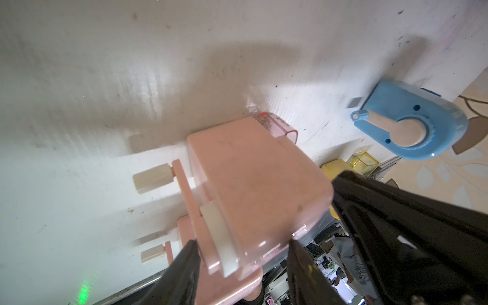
What distance separates the pink pencil sharpener seen at x=253, y=179 from the camera in millimeters?
~92 millimetres.
Work out how far left or right the pink pencil sharpener seen at x=253, y=179 is from the claw. Use millimeters.
Right by 5 millimetres.
